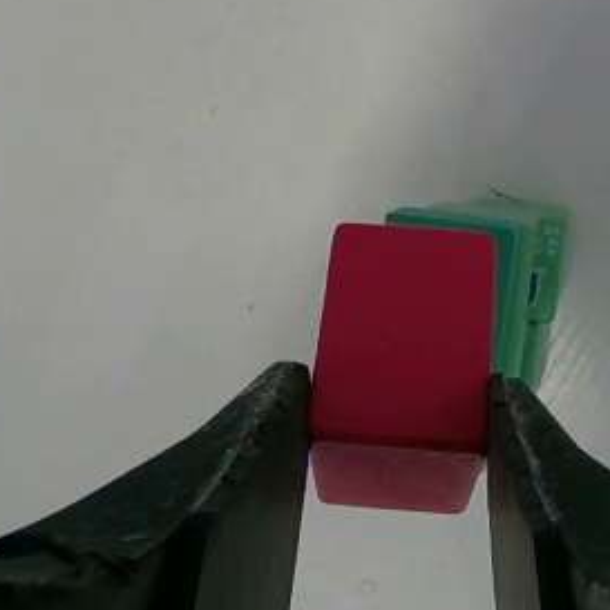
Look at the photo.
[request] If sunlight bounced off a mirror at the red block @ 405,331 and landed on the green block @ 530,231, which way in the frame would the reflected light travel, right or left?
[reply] right
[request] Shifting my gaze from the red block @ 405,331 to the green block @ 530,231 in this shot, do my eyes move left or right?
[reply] right
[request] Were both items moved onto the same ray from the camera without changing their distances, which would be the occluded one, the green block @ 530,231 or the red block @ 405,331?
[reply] the green block
